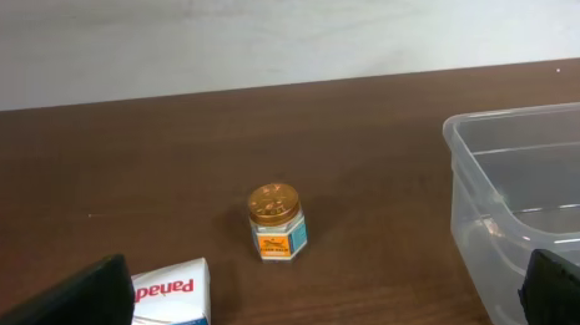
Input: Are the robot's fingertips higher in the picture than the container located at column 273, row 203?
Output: no
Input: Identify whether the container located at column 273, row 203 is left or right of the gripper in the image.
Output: left
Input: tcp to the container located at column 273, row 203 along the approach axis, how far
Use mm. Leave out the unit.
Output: 178
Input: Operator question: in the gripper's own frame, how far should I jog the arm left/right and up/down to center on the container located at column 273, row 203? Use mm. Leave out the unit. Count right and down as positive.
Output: [-43, 111]
